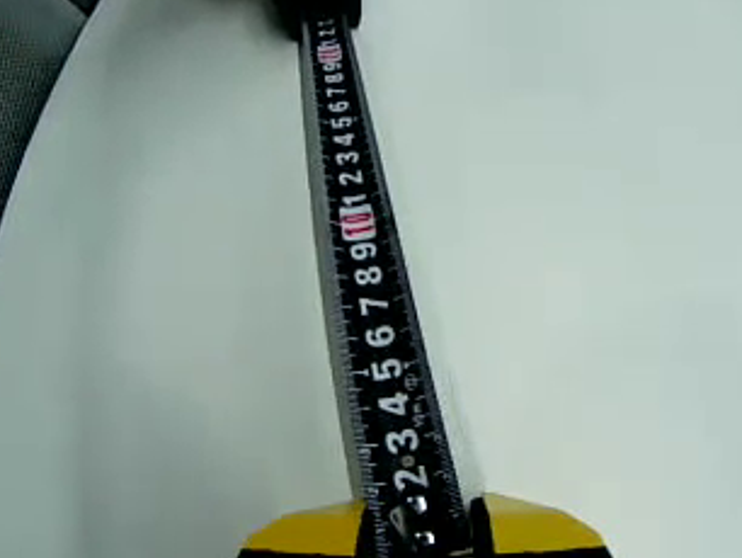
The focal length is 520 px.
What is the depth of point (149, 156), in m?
0.206
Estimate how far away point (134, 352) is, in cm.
15.5
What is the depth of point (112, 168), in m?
0.205
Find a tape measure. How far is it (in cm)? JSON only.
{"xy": [391, 416], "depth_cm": 13.1}
